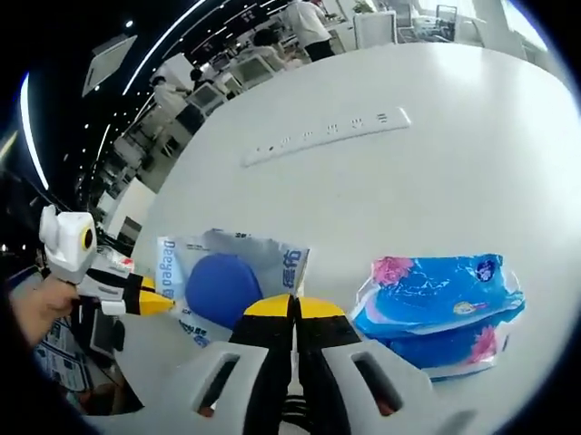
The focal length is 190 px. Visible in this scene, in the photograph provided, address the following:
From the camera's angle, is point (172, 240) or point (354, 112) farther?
point (354, 112)

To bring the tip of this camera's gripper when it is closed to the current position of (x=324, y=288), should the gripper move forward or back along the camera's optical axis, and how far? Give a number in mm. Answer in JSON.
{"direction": "forward", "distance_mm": 37}

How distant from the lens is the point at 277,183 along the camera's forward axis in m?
0.271

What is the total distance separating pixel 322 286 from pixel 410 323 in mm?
91

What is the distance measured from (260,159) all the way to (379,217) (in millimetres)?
232

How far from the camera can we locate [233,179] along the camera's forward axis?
33.3 centimetres

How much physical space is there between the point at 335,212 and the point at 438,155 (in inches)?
5.77

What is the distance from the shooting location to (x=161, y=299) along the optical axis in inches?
6.60

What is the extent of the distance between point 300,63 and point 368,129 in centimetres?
237.7

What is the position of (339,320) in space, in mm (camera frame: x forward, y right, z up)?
(80, 22, -51)

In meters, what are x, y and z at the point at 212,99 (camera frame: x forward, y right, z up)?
(2.180, -1.124, 1.612)

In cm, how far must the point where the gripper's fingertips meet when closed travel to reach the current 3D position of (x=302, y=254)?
2.9

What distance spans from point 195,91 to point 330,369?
9.756ft

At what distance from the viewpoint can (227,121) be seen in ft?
1.874

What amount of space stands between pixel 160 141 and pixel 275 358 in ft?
18.200

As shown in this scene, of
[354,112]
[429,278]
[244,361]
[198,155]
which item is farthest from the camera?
[198,155]

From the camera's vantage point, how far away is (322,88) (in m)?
0.396

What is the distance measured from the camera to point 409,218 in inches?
6.26

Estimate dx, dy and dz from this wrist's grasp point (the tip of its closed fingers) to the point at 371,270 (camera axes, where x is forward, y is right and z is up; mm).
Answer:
(25, 57, 6)

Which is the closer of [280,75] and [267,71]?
[280,75]

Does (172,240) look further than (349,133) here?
No

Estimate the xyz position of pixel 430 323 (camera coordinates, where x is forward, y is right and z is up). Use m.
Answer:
(0.078, 0.081, -0.064)

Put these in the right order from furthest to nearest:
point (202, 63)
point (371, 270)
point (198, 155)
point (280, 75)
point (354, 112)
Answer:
point (202, 63) → point (280, 75) → point (198, 155) → point (354, 112) → point (371, 270)

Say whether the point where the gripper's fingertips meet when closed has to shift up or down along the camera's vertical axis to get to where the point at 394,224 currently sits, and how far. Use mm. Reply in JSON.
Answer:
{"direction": "up", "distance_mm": 46}

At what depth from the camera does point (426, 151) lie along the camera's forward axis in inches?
7.23

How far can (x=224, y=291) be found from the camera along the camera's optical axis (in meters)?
0.163

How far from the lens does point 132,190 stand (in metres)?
1.390
